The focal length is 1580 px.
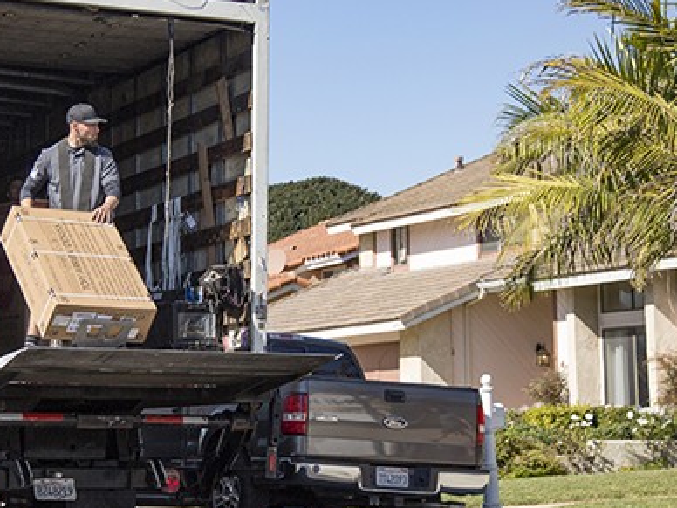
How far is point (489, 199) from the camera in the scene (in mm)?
19578

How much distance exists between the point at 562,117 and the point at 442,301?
12.1 metres

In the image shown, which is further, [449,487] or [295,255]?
[295,255]

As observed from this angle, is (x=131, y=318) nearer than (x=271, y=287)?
Yes

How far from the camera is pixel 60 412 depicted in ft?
39.3

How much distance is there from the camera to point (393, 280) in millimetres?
34766

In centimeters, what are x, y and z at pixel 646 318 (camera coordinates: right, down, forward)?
(546, 114, 2854)

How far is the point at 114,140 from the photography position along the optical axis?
47.9 feet

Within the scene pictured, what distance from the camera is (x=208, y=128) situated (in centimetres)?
1315

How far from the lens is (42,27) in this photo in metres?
12.8

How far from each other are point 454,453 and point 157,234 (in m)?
3.26

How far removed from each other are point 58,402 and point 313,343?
452 centimetres

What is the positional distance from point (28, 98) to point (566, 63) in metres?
6.13

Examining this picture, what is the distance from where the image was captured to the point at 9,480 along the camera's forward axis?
11757 millimetres

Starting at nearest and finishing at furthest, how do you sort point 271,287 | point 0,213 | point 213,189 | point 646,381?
point 213,189, point 0,213, point 646,381, point 271,287

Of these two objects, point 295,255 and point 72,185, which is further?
point 295,255

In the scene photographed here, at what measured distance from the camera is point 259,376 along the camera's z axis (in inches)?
469

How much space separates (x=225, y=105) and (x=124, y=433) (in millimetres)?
2761

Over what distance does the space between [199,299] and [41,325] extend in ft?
6.47

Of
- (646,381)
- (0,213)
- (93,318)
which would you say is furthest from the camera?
(646,381)

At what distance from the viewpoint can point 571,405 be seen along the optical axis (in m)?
28.6

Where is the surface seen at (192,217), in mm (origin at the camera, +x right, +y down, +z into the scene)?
(-1225, -308, 13257)

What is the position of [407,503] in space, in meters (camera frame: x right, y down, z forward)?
(0.61, 2.21, 14.14)
